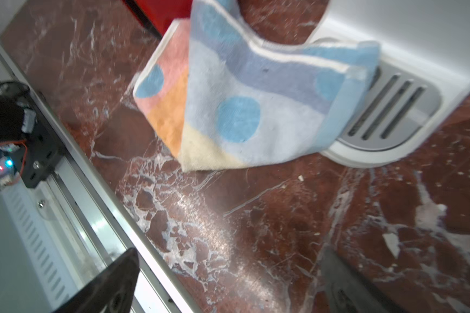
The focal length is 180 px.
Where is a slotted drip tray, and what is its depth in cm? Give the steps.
Location: (401, 99)
Opposite edges: (373, 151), (414, 75)
Apparent size = √((414 − 373)² + (151 − 75)²) = 86 px
True size ≈ 6.3 cm
Depth = focal length × true size ÷ apparent size = 180 × 6.3 ÷ 86 = 13.2 cm
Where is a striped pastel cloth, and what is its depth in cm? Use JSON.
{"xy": [242, 101], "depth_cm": 17.2}
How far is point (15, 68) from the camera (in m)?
0.342
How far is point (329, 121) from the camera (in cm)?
13.5
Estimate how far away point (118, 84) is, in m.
0.258
